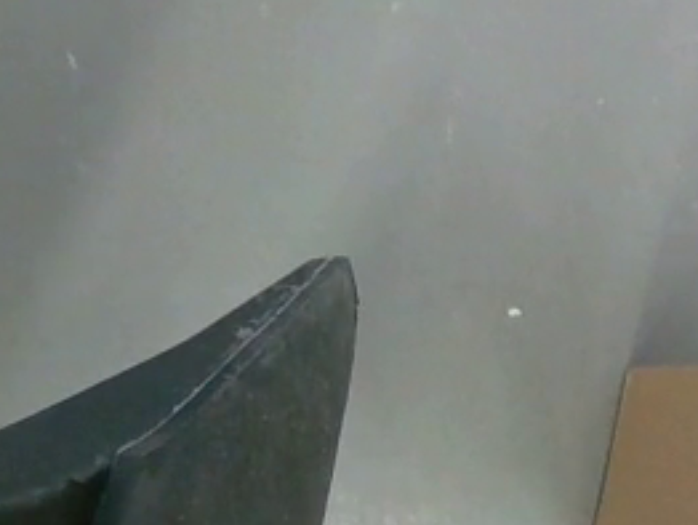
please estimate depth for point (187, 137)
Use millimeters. 293
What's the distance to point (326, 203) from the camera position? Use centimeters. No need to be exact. 30
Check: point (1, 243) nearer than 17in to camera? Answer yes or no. yes
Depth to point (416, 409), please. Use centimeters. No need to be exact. 31
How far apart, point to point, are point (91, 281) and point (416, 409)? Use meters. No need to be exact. 0.10
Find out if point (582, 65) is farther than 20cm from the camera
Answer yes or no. yes
